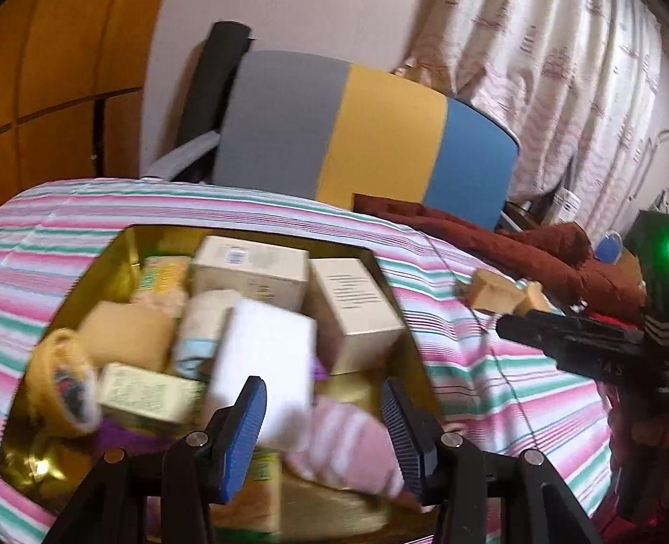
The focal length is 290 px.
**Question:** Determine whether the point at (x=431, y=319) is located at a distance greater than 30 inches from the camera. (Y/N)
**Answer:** N

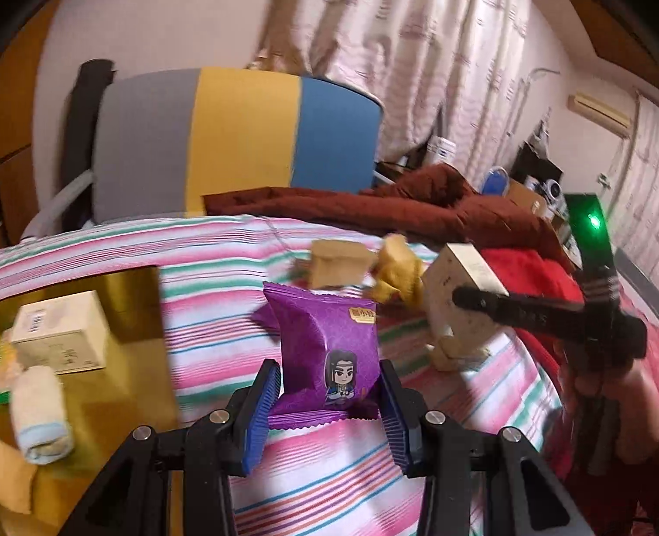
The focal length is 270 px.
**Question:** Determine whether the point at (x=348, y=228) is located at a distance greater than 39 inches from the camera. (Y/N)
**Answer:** N

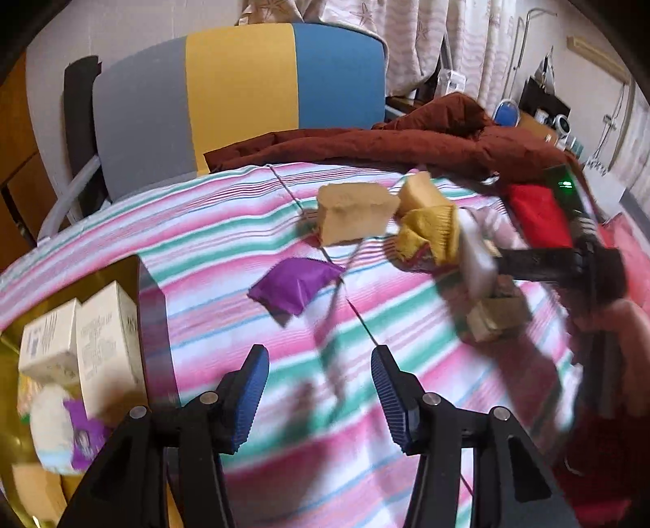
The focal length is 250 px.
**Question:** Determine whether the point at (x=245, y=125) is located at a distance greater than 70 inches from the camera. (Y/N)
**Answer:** N

